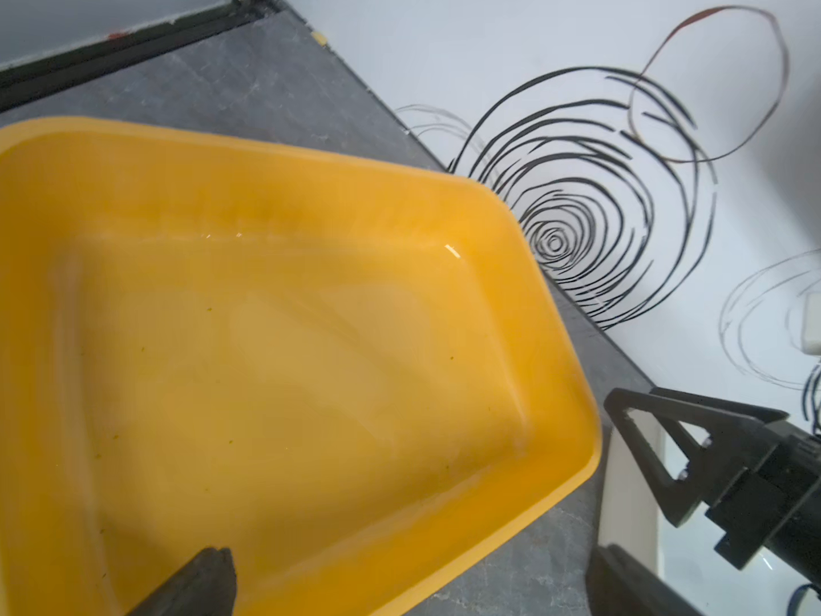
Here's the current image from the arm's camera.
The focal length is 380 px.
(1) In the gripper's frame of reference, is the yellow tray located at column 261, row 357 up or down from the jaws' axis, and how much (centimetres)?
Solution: down by 3.3
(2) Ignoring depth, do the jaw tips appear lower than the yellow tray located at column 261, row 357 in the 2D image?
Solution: yes
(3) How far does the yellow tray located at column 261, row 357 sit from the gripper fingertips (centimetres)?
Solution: 19.0
